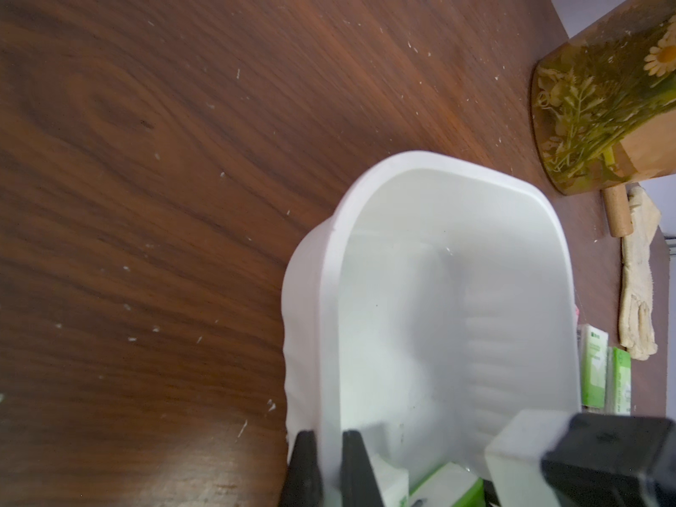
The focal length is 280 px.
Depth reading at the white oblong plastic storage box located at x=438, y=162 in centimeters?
11.7 cm

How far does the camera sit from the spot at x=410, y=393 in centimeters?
17.0 cm

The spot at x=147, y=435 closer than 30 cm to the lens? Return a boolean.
true

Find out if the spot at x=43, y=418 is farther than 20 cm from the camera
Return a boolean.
false

